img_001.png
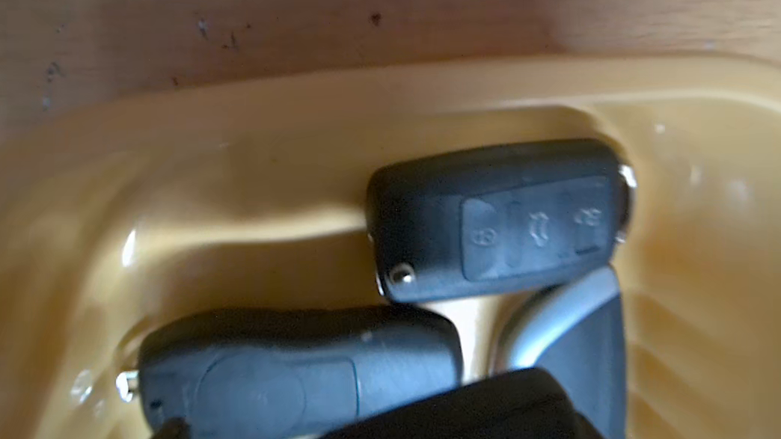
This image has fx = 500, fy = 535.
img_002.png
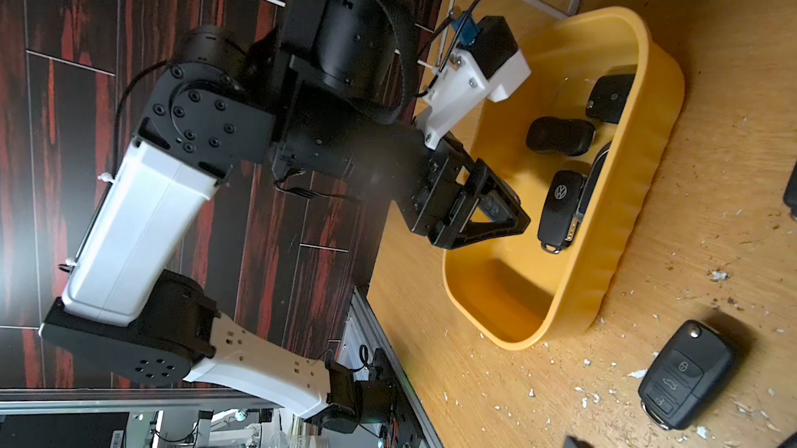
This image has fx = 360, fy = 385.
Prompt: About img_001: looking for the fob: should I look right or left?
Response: left

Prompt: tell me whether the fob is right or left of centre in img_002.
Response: right

